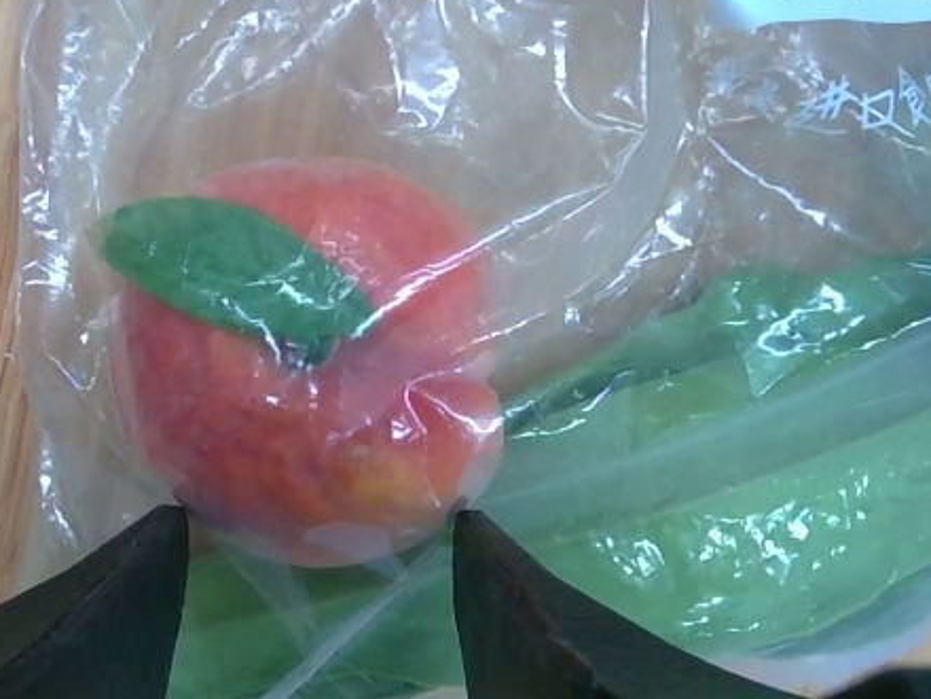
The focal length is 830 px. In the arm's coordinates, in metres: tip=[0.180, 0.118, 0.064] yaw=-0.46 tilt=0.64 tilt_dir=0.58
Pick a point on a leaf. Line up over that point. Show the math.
Leaf: at (212, 257)
Where the gripper would land: (318, 530)
Gap right in the image ≈ -0.017 m
Gap up in the image ≈ 0.050 m
Image right, in the arm's axes = (cos(yaw), sin(yaw)) = (cos(-0.46), sin(-0.46)) = (0.896, -0.444)
Image up, in the arm's axes = (-sin(yaw), cos(yaw)) = (0.444, 0.896)
Move = gap right · image right + gap up · image up = -0.017 · (0.896, -0.444) + 0.050 · (0.444, 0.896) = (0.007, 0.052) m
Goal = tip + move = (0.180, 0.118) + (0.007, 0.052) = (0.187, 0.170) m
Distance to move = √(0.007² + 0.052²) = 0.052 m
Lined up to begin with (within 0.02 m)? 0.052 ≥ 0.02, so no
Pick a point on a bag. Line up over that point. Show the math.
Bag: at (606, 236)
Where the gripper would land: (318, 530)
Gap right in the image ≈ 0.091 m
Gap up in the image ≈ 0.044 m
Image right, in the arm's axes = (cos(yaw), sin(yaw)) = (cos(-0.46), sin(-0.46)) = (0.896, -0.444)
Image up, in the arm's axes = (-sin(yaw), cos(yaw)) = (0.444, 0.896)
Move = gap right · image right + gap up · image up = 0.091 · (0.896, -0.444) + 0.044 · (0.444, 0.896) = (0.101, -0.001) m
Goal = tip + move = (0.180, 0.118) + (0.101, -0.001) = (0.281, 0.117) m
Distance to move = √(0.101² + (-0.001)²) = 0.101 m
Lined up to begin with (within 0.02 m)? 0.101 ≥ 0.02, so no
